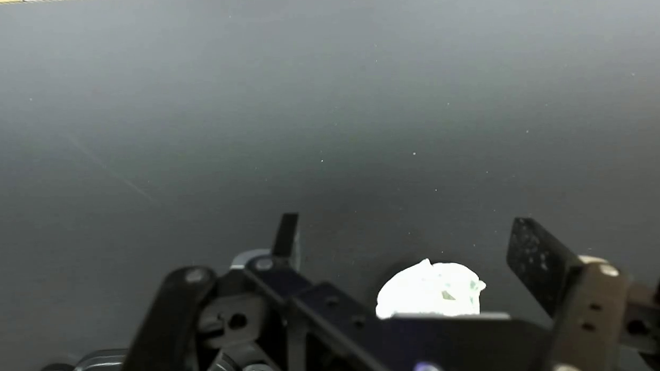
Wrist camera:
If I drew a straight line from the spot at pixel (460, 105) to the cloth located at (429, 291), how long would it be? Answer: 236 mm
What distance separates the spot at pixel (460, 105) from the camera? Answer: 488 mm
Quick one: depth of the cloth located at (429, 291)? Answer: 482 mm
Give the 3D distance separating the spot at pixel (119, 10) and the spot at pixel (547, 44). Answer: 507 mm
What's the camera's distance to the spot at pixel (70, 314)? Answer: 600 mm
Distance of the spot at pixel (364, 287) from camera < 1300 mm? Answer: Yes
Depth check: which is nearer the camera, the spot at pixel (119, 10) or the spot at pixel (545, 258)? Answer: The spot at pixel (545, 258)
